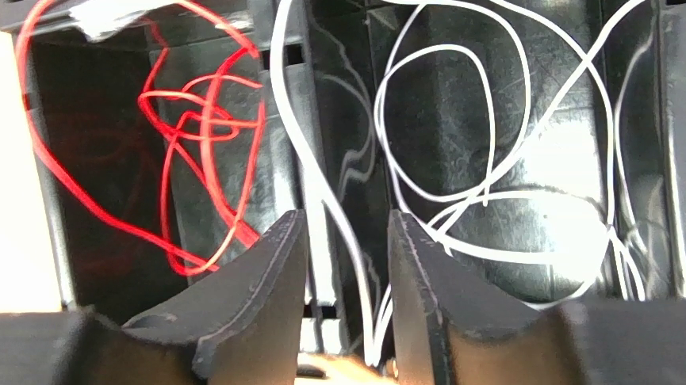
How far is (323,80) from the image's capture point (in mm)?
175

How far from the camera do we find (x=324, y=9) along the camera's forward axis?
17.7cm

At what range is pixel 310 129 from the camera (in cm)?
16.9

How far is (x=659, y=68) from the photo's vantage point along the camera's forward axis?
0.137 m

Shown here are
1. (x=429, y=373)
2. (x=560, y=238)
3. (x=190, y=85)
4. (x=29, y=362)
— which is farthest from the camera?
(x=190, y=85)

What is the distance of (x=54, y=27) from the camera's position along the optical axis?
0.192 metres

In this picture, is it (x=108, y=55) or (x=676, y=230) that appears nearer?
(x=676, y=230)

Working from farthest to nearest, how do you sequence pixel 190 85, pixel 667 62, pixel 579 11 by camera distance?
pixel 190 85 → pixel 579 11 → pixel 667 62

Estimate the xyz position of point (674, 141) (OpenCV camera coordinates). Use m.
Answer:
(0.091, -0.014, 0.138)

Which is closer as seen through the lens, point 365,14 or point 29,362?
point 29,362

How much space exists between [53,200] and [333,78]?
0.128 metres

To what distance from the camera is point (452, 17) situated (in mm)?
220

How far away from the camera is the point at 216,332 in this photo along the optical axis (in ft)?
0.219

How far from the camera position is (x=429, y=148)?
0.235 metres

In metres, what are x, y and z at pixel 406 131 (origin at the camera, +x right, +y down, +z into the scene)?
(0.030, -0.028, 0.237)

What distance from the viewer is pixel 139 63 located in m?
0.255

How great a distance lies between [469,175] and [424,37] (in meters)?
0.065

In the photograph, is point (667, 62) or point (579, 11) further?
point (579, 11)

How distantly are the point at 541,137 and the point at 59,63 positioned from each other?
206 mm

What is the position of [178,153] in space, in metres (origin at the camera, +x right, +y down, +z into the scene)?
(-0.087, -0.021, 0.272)

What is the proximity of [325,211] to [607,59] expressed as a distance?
0.427ft

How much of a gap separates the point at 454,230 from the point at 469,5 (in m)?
0.100

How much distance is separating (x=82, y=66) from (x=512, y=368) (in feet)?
0.759
